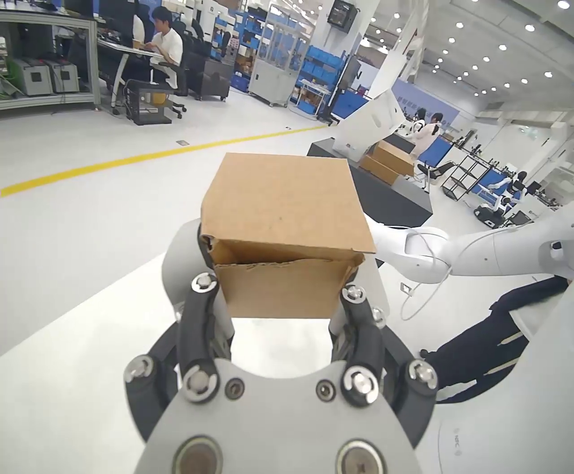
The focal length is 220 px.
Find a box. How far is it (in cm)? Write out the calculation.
Position in the image: (285, 232)
Edges: (201, 234), (371, 238)
Span in pixels = sqrt((371 - 201)^2 + (238 - 234)^2) = 170 px
True span ≈ 7.6 cm
Depth = focal length * true span / span in pixels = 220 * 7.6 / 170 = 9.8 cm
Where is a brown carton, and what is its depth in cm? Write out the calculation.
Position in the image: (385, 153)
Edges: (375, 147), (413, 169)
Span in pixels = sqrt((413 - 375)^2 + (169 - 147)^2) = 44 px
True span ≈ 22.7 cm
Depth = focal length * true span / span in pixels = 220 * 22.7 / 44 = 113.5 cm
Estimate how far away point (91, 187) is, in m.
1.564
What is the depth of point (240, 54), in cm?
581.5
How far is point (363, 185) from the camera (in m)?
1.167
